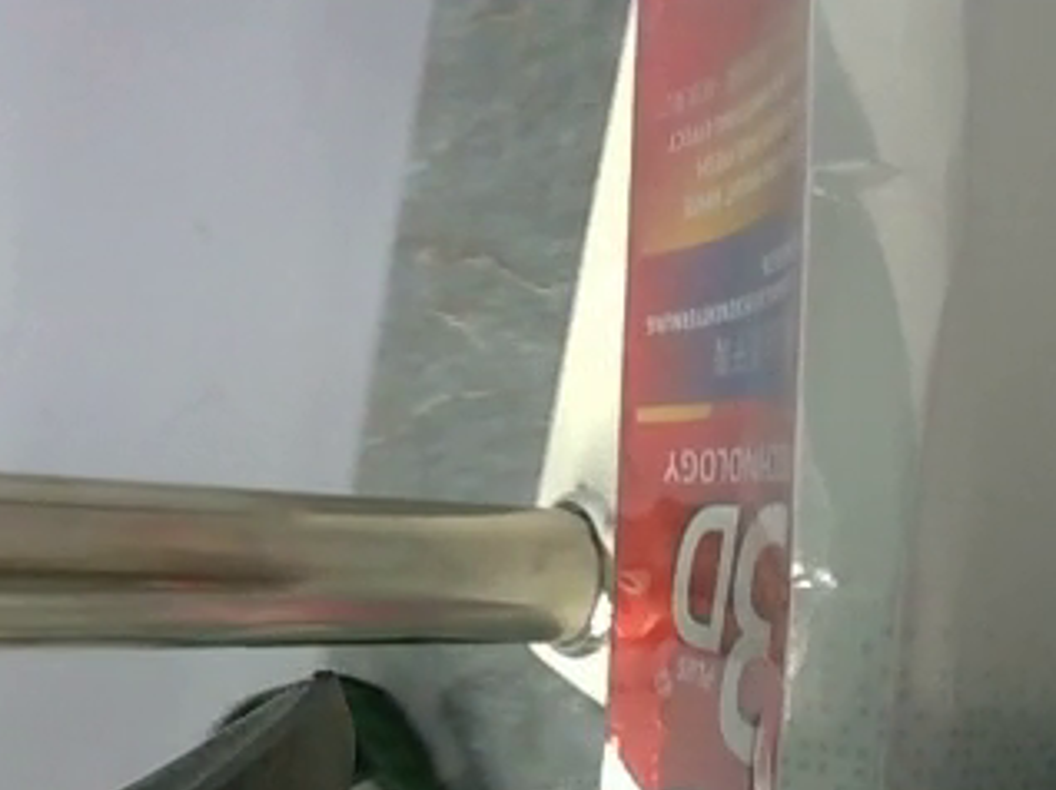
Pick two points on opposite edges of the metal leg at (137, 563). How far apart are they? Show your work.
True size ~ 2.4 cm
Opposite edges: (137, 482), (137, 645)
Size in pixels = 645 - 482 = 163 px
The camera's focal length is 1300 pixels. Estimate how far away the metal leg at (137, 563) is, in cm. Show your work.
Distance from the camera = focal length * true size / size in pixels = 1300 * 2.4 / 163 = 19.1 cm
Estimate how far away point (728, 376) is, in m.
0.14
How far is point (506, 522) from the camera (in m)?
0.23
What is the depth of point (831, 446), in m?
0.12
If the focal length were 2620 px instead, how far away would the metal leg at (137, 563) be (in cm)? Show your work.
Distance from the camera = focal length * true size / size in pixels = 2620 * 2.4 / 163 = 38.6 cm
